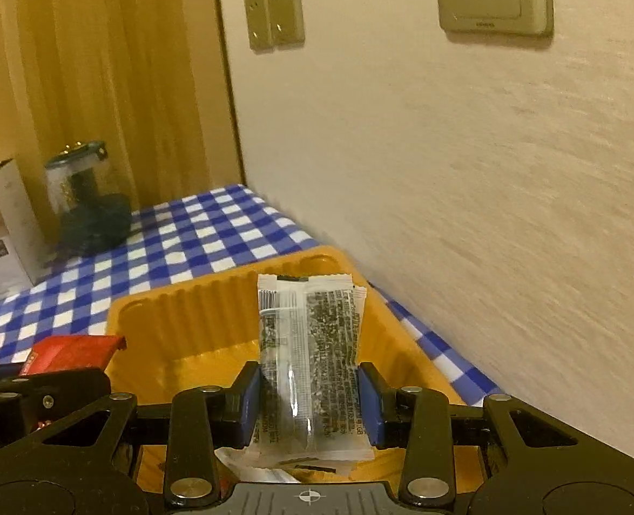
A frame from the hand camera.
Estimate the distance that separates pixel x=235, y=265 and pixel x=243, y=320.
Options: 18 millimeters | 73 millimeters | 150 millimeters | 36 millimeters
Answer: 150 millimeters
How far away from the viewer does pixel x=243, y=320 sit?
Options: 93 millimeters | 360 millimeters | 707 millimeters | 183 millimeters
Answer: 360 millimeters
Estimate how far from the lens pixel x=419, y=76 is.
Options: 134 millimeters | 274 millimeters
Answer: 274 millimeters
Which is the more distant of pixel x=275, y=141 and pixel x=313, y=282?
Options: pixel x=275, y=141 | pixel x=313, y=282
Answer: pixel x=275, y=141
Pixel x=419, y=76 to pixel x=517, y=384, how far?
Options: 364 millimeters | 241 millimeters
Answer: 241 millimeters
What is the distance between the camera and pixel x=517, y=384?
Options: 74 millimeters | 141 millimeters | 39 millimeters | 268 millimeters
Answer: 268 millimeters
